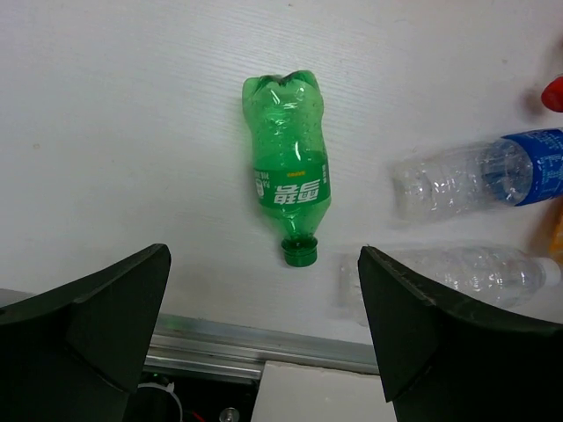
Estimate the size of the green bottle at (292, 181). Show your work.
Real size: about 15.5 cm
Opposite edges: (278, 75), (304, 265)
Apparent size = sqrt((304 - 278)^2 + (265 - 75)^2) = 192 px
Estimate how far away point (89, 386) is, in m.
0.088
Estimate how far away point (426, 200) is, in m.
0.334
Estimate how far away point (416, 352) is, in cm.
8.9
